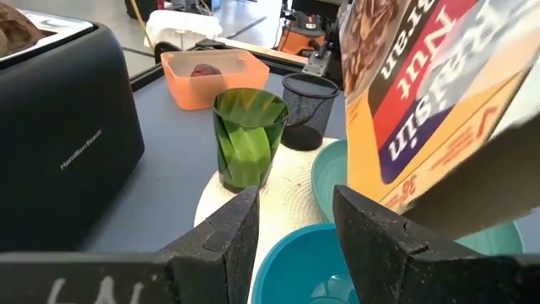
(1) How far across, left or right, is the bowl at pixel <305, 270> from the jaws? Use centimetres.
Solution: 2.0cm right
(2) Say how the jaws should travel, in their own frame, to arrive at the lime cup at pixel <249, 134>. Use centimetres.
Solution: 3.5cm left; 2.5cm down; 18.7cm forward
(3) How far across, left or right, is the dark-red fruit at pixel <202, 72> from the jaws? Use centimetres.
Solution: 13.9cm left
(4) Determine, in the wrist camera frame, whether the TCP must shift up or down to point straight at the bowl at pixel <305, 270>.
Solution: down
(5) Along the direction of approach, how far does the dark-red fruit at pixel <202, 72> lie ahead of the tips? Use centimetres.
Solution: ~42.5cm
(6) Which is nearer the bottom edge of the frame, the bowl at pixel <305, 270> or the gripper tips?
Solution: the bowl at pixel <305, 270>
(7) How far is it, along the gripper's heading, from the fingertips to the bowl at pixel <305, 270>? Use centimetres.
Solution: ~10.8cm
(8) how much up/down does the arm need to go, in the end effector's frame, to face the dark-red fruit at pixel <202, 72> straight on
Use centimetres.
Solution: 2.7cm up
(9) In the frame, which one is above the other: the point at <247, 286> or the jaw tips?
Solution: the jaw tips
